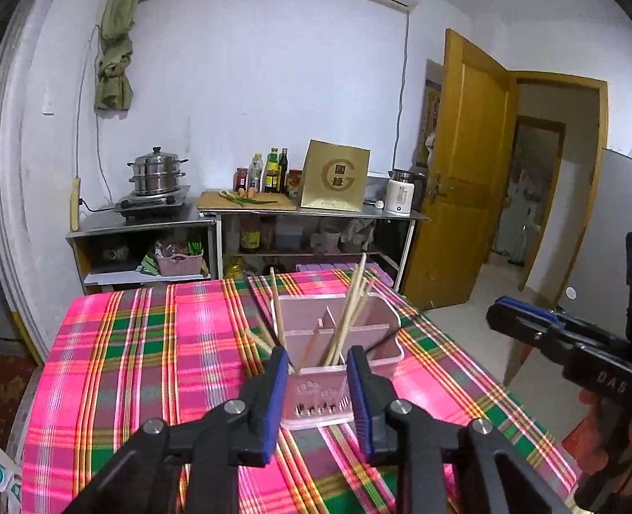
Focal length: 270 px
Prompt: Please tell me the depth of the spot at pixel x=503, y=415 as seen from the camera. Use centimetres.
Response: approximately 31 centimetres

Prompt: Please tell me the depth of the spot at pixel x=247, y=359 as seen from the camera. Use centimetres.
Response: approximately 40 centimetres

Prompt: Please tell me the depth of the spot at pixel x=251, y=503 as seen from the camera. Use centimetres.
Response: approximately 19 centimetres

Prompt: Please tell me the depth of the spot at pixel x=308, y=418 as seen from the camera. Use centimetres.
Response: approximately 30 centimetres

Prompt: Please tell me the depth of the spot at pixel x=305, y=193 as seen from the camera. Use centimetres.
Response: approximately 124 centimetres

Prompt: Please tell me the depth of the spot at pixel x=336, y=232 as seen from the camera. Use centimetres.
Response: approximately 169 centimetres

